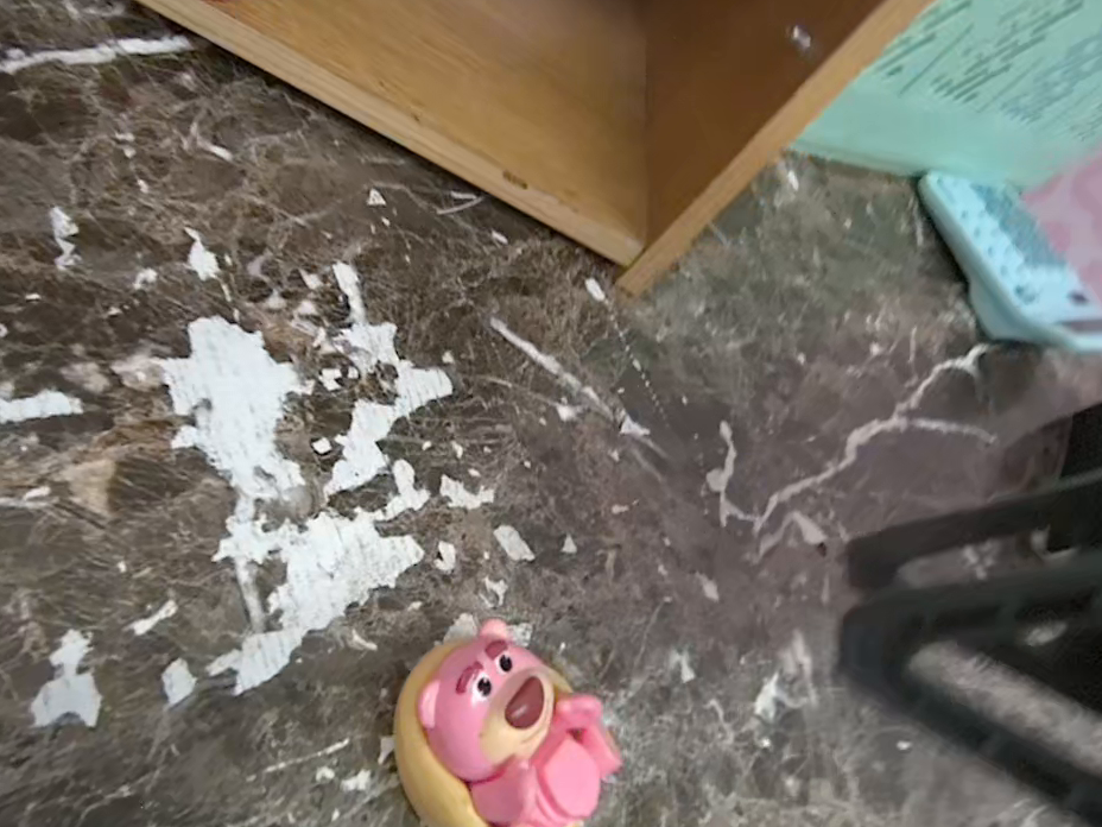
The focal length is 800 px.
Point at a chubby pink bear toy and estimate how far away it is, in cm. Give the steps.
Location: (519, 746)
Endpoints: (426, 684), (589, 816)
Size in pixels = sqrt((589 - 426)^2 + (816 - 684)^2) = 210 px
True size: about 5.3 cm
Depth = focal length * true size / size in pixels = 800 * 5.3 / 210 = 20.2 cm
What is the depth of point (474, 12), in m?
0.319
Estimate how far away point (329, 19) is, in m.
0.277
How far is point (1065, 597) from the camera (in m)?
0.150
